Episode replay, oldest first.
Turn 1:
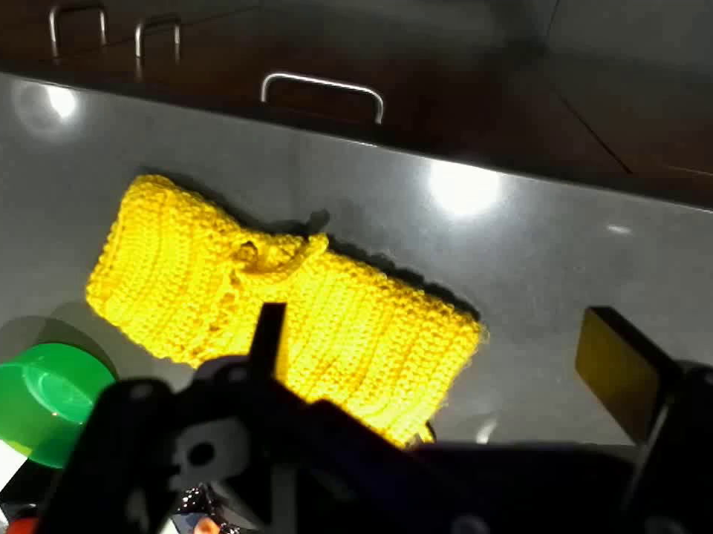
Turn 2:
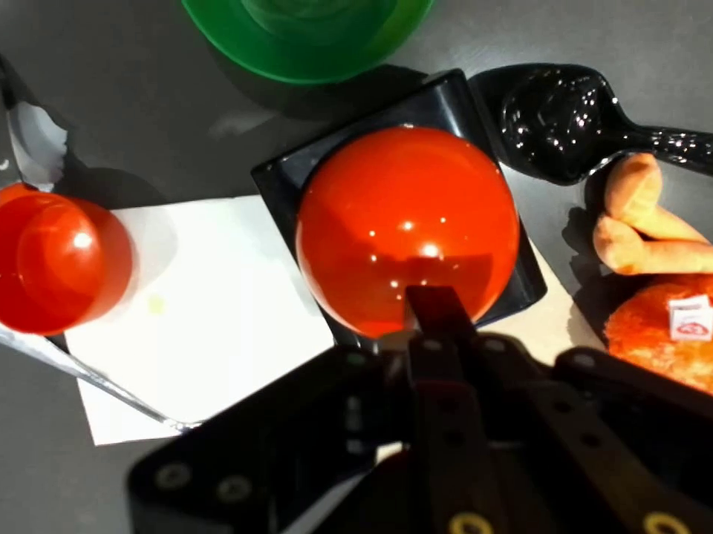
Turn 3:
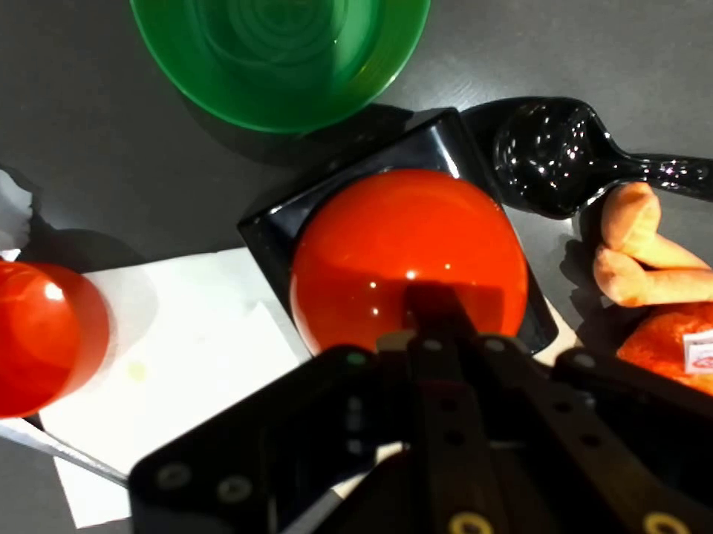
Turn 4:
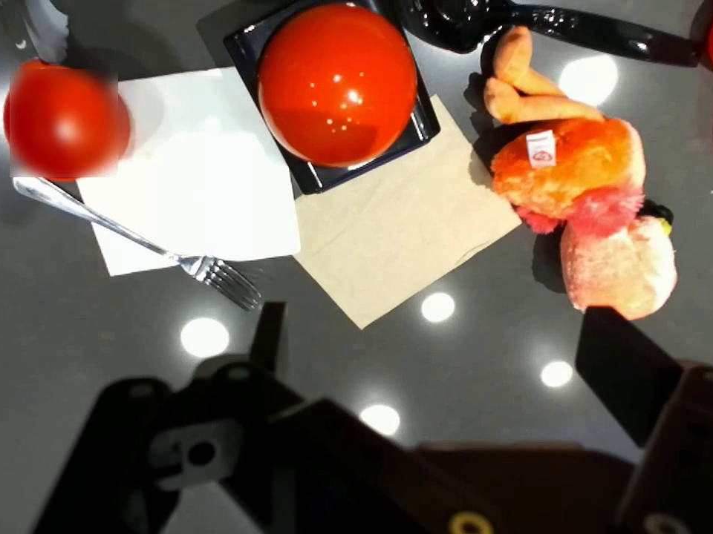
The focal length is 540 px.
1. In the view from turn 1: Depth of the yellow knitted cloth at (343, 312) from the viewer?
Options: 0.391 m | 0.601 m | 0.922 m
0.391 m
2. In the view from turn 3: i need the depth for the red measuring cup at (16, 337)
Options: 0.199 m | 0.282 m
0.282 m
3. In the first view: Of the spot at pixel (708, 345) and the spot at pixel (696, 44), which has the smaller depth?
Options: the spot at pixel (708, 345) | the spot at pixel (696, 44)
the spot at pixel (708, 345)
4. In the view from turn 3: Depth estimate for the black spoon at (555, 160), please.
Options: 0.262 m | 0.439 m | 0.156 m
0.262 m
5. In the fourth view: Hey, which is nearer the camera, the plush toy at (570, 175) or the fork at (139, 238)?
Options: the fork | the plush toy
the plush toy
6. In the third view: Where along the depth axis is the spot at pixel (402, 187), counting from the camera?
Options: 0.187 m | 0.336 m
0.187 m
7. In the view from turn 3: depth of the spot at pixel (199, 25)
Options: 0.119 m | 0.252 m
0.252 m
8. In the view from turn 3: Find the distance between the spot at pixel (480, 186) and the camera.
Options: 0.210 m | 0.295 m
0.210 m
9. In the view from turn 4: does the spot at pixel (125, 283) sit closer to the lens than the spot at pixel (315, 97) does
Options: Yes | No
No
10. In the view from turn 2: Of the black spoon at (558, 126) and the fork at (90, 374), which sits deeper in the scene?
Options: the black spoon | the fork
the fork
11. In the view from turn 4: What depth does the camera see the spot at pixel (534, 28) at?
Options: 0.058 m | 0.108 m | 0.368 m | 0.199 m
0.368 m
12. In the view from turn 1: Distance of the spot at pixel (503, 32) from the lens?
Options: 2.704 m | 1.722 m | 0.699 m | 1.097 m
1.097 m
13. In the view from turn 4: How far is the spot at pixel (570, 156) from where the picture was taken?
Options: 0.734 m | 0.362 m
0.362 m
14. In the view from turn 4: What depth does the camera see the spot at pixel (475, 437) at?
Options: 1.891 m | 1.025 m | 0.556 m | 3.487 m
0.556 m
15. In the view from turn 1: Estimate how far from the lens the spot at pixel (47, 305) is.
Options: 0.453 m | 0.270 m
0.453 m
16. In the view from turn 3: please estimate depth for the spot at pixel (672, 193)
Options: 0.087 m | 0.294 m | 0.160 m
0.294 m
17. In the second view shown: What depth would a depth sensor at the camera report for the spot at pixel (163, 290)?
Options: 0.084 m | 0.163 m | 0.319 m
0.319 m
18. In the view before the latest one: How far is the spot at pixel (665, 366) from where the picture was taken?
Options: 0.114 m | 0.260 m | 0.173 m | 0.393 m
0.260 m
